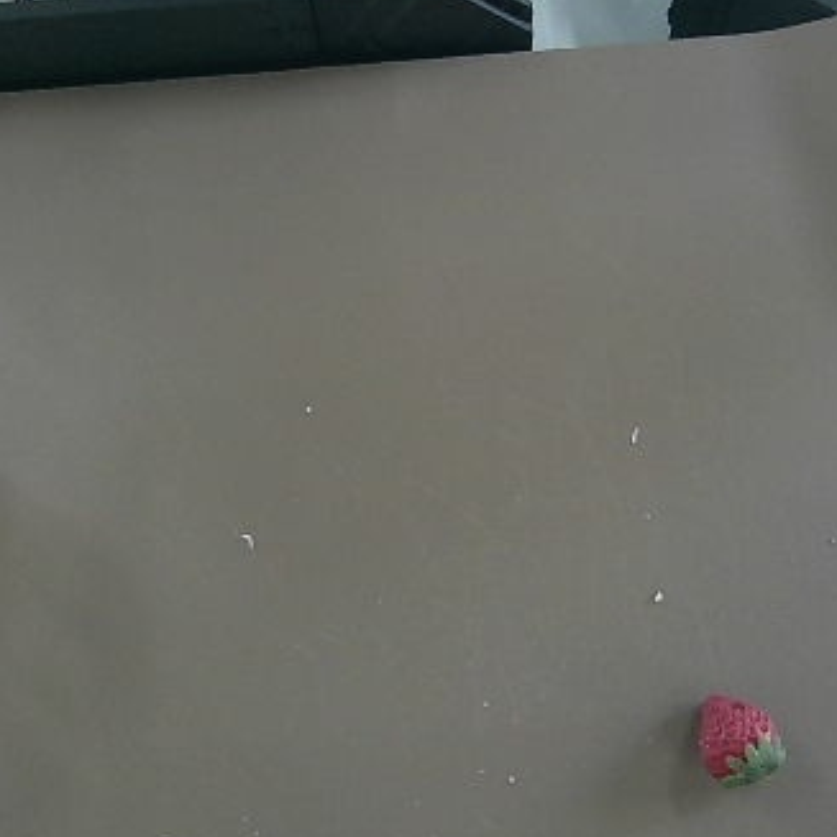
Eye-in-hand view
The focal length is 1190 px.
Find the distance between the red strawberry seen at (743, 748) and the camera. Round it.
Depth: 46 cm.
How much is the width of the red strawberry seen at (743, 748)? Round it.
Just about 3 cm.
